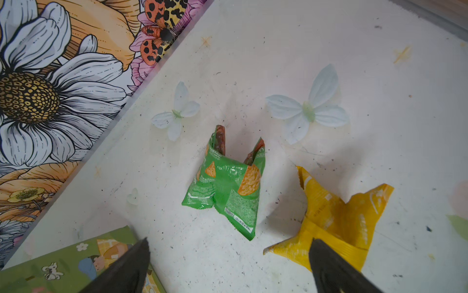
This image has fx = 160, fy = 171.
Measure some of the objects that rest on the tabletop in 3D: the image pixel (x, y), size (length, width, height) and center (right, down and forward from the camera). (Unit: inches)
1. green snack bag: [232, 186], [4.7, 4.1, 3.3], [-0.2, 1.8, 8.9] in

